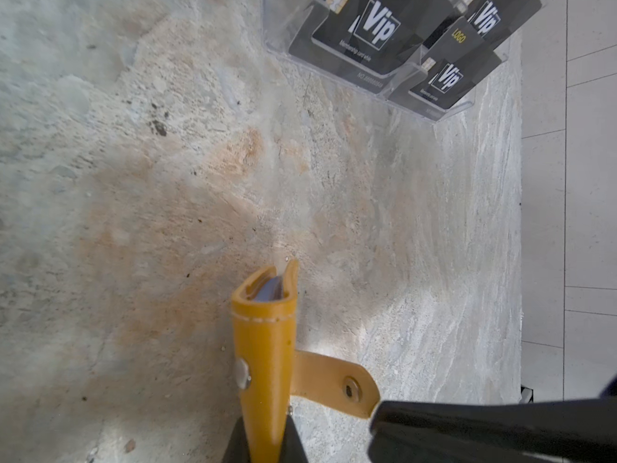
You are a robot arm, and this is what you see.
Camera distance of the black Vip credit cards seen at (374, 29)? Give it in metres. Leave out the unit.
0.169
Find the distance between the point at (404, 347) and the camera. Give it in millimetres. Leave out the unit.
247
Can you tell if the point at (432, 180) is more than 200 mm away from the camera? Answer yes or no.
yes
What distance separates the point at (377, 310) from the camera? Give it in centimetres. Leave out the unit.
21.7
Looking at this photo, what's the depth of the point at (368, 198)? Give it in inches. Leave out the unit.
8.3
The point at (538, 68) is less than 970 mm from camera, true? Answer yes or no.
yes
